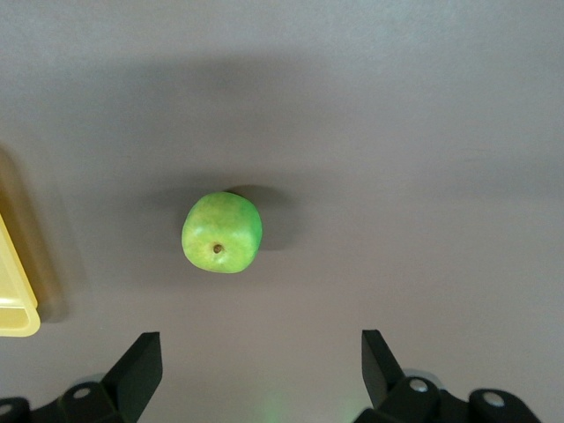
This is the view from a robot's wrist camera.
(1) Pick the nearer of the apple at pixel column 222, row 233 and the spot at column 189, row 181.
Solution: the apple at pixel column 222, row 233
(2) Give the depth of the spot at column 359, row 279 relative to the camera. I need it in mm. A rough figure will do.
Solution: 411mm
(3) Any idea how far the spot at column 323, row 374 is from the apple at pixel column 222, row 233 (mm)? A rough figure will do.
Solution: 302mm
